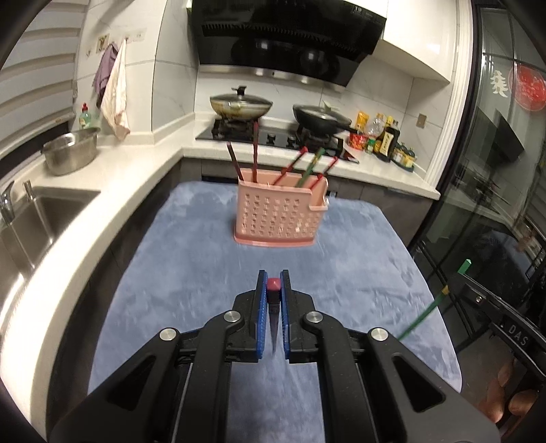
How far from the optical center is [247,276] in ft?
1.251

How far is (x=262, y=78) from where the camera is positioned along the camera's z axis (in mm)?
1056

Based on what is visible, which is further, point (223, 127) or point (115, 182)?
point (223, 127)

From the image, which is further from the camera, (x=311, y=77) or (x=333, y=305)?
(x=311, y=77)

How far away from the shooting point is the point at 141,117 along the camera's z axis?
63.8 cm

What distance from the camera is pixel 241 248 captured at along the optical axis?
0.439 metres

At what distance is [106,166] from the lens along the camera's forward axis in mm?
522

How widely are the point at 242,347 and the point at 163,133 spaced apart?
945 mm

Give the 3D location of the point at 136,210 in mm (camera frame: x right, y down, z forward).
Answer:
(-361, -29, 467)

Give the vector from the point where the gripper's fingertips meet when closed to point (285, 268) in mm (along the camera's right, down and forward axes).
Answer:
(25, 60, 284)

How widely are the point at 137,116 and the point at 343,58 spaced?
105.2 cm

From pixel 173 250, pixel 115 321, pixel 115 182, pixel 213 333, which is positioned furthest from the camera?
pixel 115 182

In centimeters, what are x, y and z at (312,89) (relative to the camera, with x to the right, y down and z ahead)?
(24.1, -82.1, 110.6)

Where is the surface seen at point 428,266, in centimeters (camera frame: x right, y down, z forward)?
(97.2, 28.7, 103.0)

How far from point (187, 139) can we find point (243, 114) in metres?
0.274

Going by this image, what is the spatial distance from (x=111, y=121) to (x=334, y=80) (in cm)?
116.2

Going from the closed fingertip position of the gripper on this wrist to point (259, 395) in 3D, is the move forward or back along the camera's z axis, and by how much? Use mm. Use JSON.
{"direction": "forward", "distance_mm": 85}

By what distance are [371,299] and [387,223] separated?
34.2cm

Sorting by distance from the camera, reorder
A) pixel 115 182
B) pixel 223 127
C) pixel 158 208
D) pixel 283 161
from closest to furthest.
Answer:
pixel 115 182 → pixel 158 208 → pixel 283 161 → pixel 223 127

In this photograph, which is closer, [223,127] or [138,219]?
[138,219]

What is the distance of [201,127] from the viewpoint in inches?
39.08

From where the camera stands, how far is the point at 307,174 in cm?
41.8

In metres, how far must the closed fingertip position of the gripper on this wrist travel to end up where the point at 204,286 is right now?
0.262

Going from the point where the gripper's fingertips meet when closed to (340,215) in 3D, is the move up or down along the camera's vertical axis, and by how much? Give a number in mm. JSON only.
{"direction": "up", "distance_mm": 52}

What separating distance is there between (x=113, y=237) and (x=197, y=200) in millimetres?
253

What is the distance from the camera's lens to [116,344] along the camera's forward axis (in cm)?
21.6

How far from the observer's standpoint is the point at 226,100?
81.9cm
